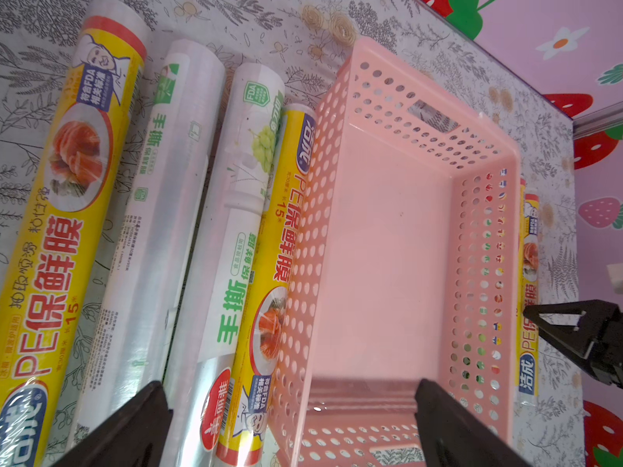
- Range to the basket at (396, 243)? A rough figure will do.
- 33 centimeters
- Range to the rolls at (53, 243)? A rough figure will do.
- 15 centimeters
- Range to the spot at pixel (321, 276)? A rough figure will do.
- 19 centimeters
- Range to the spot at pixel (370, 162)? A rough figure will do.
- 33 centimeters
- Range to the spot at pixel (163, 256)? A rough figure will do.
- 18 centimeters
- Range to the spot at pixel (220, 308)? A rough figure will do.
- 19 centimeters
